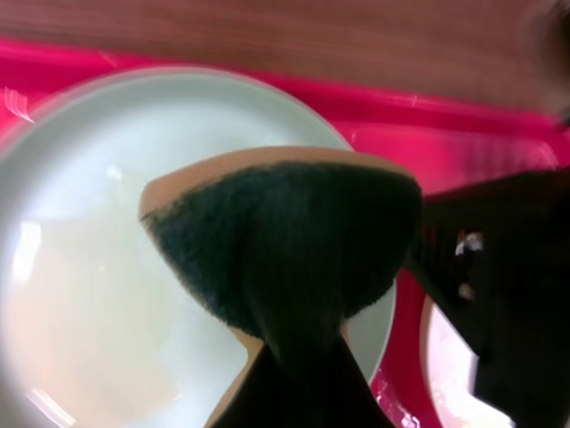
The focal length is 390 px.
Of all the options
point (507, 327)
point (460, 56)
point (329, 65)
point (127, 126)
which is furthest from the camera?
point (460, 56)

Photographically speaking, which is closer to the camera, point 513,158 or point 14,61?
point 14,61

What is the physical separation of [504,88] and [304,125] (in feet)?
0.51

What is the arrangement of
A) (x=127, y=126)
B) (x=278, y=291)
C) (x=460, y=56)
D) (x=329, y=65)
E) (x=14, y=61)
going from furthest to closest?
1. (x=460, y=56)
2. (x=329, y=65)
3. (x=127, y=126)
4. (x=14, y=61)
5. (x=278, y=291)

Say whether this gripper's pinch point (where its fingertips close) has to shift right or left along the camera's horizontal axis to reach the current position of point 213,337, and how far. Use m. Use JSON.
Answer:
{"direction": "left", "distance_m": 0.037}

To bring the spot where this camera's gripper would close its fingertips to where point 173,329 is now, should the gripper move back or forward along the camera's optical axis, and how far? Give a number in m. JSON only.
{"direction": "forward", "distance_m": 0.076}

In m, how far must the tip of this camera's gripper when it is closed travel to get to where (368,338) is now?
0.10

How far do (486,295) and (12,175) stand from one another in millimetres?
177

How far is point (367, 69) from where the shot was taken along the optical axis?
0.21 metres

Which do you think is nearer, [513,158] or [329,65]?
[329,65]

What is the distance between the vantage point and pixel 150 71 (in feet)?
0.51

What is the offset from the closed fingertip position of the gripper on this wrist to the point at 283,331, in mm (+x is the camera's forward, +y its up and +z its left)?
(-19, 11, 5)

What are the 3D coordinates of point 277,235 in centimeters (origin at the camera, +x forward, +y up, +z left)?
(7.6, -0.4, 0.1)

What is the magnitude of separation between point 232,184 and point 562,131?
0.894 ft

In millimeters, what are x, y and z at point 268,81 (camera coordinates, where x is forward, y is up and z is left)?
(172, 59, 7)

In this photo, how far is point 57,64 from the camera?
5.65 inches

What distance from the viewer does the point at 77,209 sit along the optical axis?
158 mm

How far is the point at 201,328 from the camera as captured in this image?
17.4cm

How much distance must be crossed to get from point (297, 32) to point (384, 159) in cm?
7.9

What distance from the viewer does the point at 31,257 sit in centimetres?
15.3

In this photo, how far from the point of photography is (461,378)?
21.9 centimetres

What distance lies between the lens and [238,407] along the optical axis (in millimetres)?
61

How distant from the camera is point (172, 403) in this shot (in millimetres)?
170

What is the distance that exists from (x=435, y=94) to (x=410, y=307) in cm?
12.7

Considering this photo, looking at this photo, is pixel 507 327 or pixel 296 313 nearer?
pixel 296 313

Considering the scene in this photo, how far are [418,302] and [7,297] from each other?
0.640 feet

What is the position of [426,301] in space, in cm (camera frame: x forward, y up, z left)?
(21.6, -5.0, -8.1)
